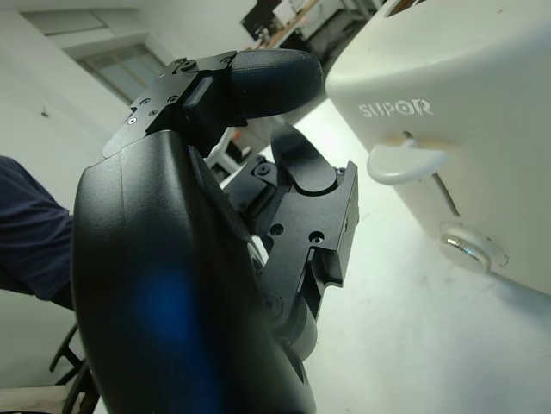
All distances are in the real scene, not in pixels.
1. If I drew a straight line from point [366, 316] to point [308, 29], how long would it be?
364.7 centimetres
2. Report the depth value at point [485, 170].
10.2 centimetres
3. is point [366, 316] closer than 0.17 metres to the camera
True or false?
false
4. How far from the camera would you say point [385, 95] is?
10.7 centimetres
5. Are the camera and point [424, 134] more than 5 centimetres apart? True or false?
true
